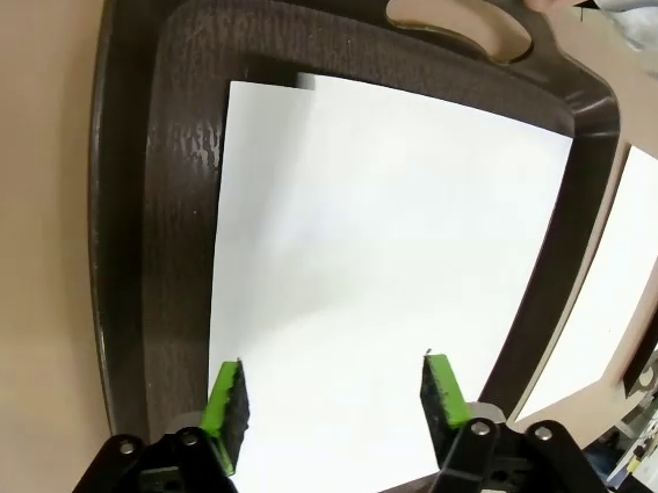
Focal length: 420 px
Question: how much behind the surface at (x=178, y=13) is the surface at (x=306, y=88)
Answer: The gap is 1.3 inches.

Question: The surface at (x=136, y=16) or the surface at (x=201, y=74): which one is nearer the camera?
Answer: Pretty sure it's the surface at (x=136, y=16).

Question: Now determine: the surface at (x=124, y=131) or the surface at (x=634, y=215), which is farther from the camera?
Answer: the surface at (x=634, y=215)

